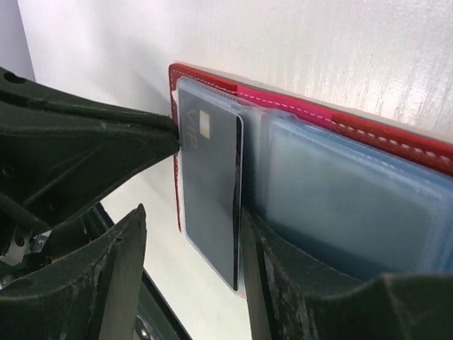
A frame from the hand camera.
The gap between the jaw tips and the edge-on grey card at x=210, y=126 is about 4 cm.
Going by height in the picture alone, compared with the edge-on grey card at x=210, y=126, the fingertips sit lower.
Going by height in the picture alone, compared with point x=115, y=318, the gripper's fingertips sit higher.
